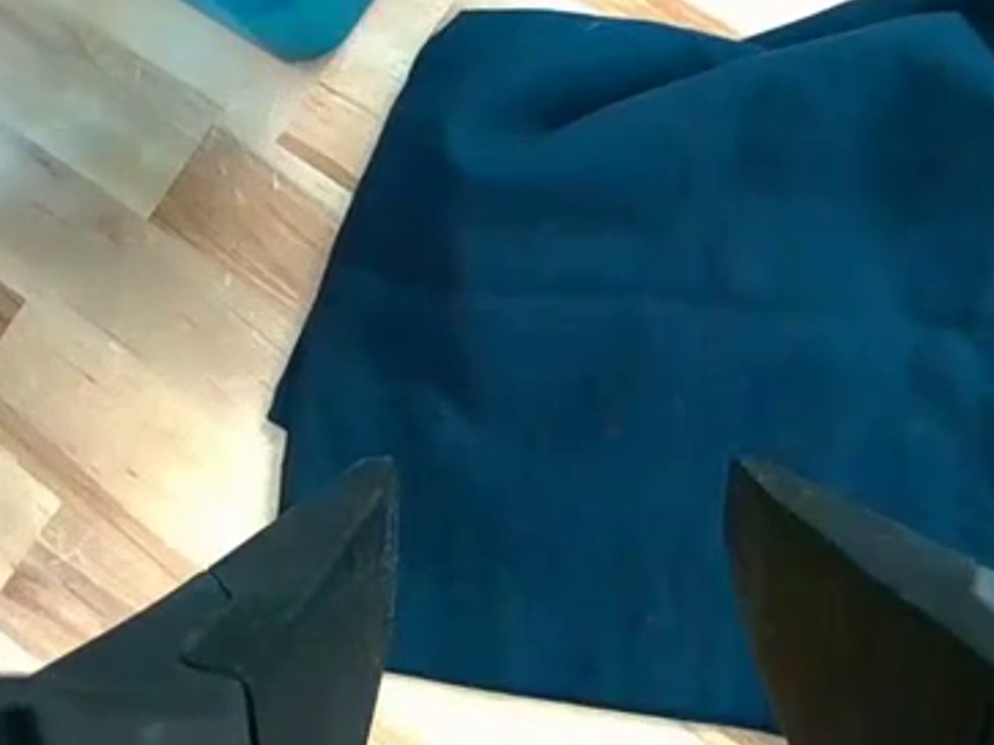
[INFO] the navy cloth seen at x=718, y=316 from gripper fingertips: 158 mm
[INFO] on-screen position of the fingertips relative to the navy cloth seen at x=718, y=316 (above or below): below
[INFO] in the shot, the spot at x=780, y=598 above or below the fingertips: below
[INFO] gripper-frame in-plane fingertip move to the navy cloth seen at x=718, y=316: 55 mm to the right, 27 mm down
